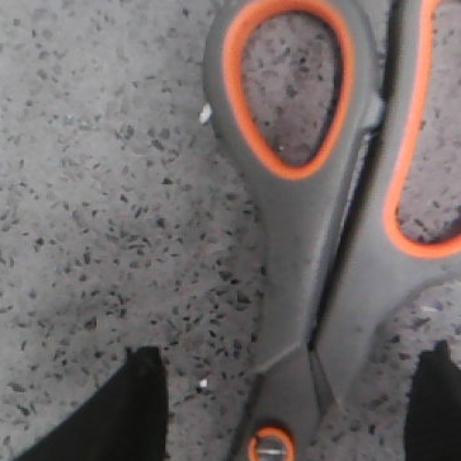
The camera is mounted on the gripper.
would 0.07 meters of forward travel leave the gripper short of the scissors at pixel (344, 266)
No.
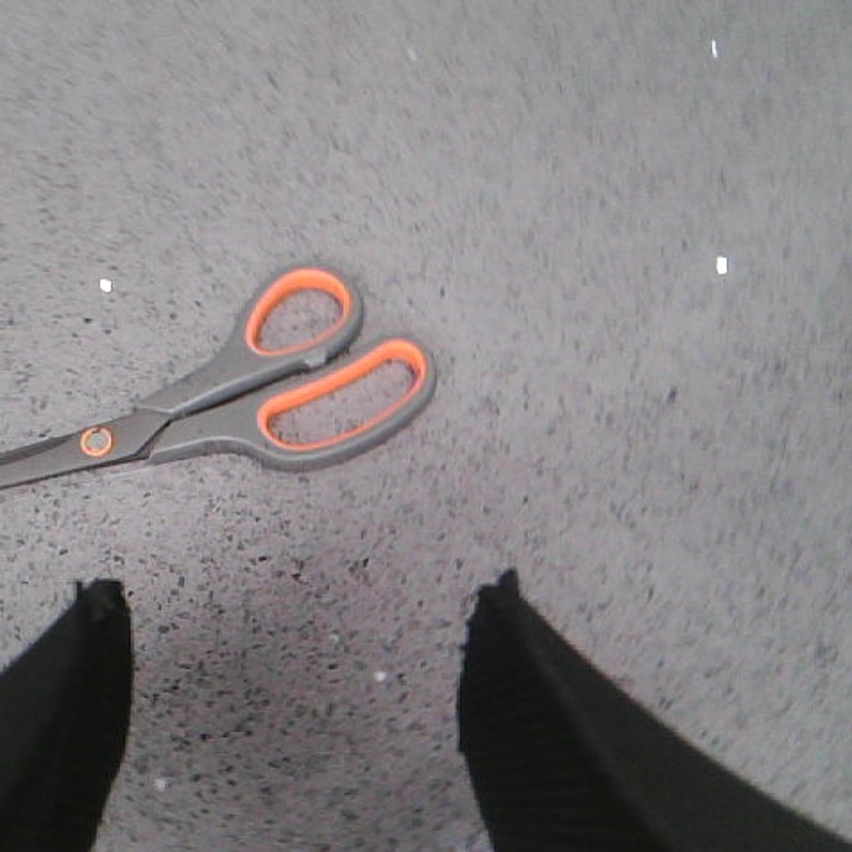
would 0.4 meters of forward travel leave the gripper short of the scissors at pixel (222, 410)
No.
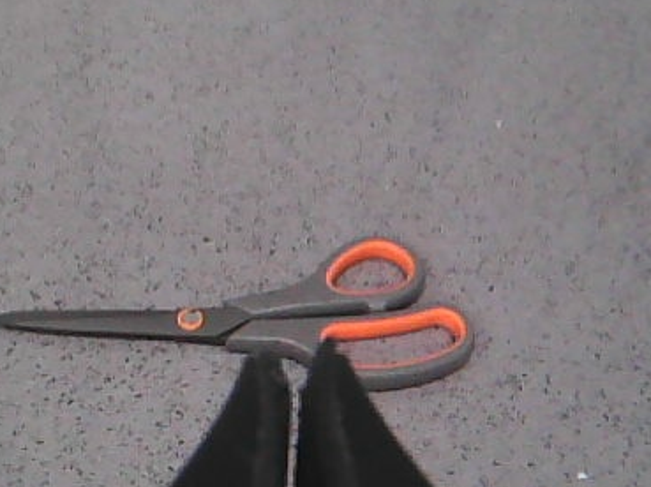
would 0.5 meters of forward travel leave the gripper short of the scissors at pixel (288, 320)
No.
